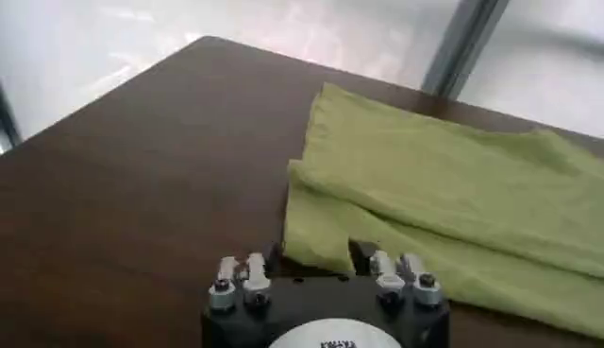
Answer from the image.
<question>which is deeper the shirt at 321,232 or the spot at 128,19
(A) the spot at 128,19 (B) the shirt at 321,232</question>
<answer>A</answer>
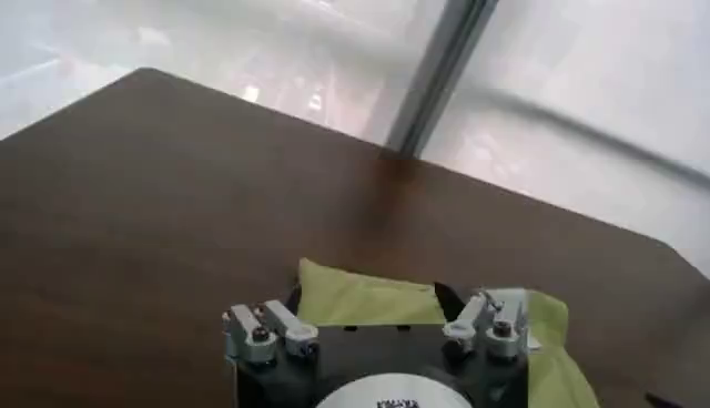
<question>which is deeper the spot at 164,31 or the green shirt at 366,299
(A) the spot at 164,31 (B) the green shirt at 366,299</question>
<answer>A</answer>
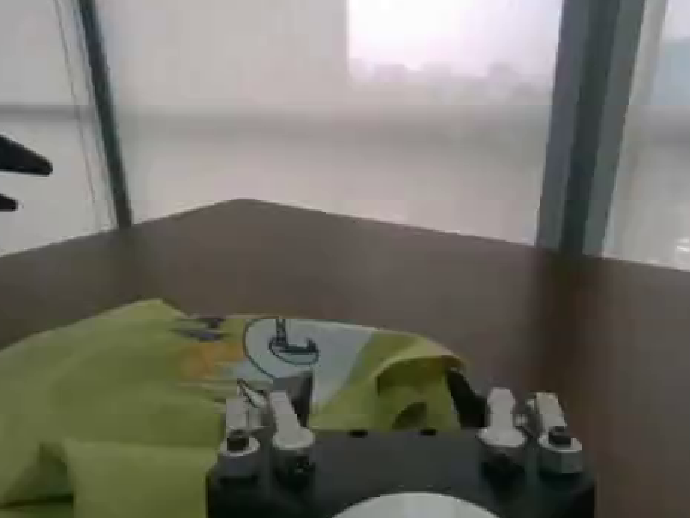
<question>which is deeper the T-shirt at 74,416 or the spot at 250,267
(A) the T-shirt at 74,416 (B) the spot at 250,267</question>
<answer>B</answer>
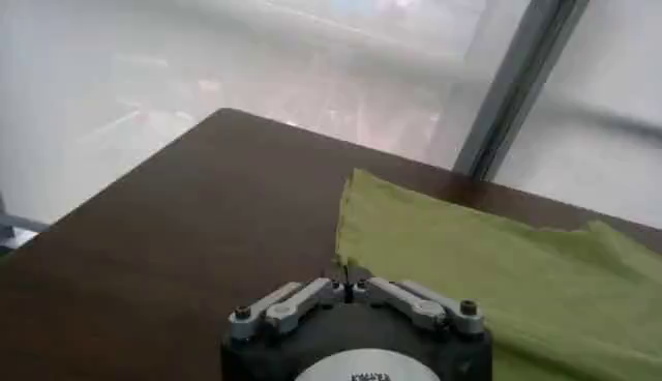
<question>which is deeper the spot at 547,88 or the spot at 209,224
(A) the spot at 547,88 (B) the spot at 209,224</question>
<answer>A</answer>
